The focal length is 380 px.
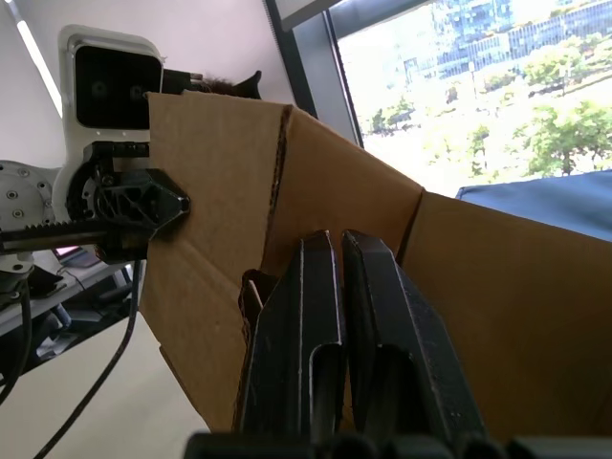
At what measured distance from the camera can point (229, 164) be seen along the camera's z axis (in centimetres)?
10.4

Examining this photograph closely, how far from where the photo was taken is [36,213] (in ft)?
0.761

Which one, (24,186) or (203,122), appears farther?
(24,186)

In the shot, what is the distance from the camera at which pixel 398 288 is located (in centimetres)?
7.2

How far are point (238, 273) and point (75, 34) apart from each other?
0.147 metres

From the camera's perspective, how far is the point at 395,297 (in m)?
0.069

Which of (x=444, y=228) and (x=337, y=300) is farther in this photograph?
(x=444, y=228)

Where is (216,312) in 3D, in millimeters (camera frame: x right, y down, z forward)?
(-29, 26, 117)

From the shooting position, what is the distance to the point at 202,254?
0.123m

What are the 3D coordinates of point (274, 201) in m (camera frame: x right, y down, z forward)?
(-0.009, -0.007, 0.091)

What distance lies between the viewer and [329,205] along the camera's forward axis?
10.8 centimetres

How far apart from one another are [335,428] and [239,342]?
4.9cm

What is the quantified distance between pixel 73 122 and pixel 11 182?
8.8 cm

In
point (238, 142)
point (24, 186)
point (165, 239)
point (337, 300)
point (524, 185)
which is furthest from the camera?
point (524, 185)

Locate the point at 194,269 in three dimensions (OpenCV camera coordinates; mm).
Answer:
(-40, 14, 128)

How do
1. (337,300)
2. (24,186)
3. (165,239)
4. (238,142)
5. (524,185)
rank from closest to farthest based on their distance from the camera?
(337,300) → (238,142) → (165,239) → (24,186) → (524,185)

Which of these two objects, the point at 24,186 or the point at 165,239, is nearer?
the point at 165,239

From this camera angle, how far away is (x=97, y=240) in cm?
17.8

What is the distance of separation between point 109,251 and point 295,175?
0.432 ft

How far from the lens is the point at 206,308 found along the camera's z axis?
0.123 m

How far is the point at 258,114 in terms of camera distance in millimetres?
90

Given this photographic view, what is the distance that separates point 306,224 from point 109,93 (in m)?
0.141

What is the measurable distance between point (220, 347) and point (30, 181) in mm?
202
